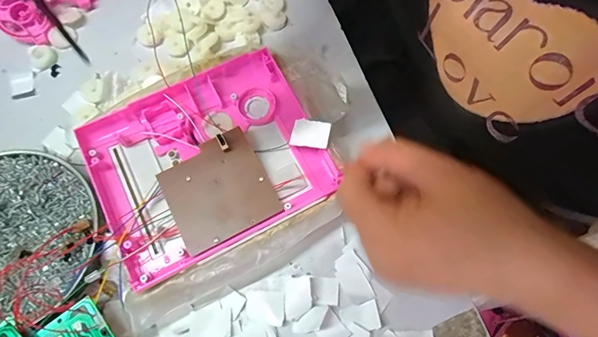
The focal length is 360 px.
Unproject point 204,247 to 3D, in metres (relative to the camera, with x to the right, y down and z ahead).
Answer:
(-0.066, 0.055, 0.252)

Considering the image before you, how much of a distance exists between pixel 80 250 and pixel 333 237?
19.7 centimetres

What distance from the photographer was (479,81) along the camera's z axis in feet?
0.679

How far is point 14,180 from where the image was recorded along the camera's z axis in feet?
0.931

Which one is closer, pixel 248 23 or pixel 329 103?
pixel 329 103

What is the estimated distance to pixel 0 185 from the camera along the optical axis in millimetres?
282

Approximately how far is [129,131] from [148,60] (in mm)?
96

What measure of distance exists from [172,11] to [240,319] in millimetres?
289

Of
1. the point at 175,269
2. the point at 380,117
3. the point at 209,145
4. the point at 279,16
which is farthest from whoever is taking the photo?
the point at 279,16

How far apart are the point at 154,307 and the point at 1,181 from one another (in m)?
0.162

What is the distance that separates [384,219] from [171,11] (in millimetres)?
292

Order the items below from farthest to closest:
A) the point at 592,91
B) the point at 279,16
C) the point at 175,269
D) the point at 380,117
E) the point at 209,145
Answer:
the point at 279,16
the point at 380,117
the point at 209,145
the point at 175,269
the point at 592,91

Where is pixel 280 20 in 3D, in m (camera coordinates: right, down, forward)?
(-0.018, -0.145, 0.351)

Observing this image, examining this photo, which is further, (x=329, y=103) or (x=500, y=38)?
(x=329, y=103)

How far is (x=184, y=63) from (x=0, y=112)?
0.555 ft

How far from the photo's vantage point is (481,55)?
0.653 ft

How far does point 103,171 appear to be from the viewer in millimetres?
271

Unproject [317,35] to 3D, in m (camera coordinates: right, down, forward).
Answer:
(0.018, -0.128, 0.348)

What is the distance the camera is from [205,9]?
0.352 metres

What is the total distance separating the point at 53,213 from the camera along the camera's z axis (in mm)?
288

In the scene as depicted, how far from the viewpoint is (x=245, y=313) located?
0.898ft

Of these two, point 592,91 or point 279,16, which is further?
point 279,16

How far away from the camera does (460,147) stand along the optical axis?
0.316m
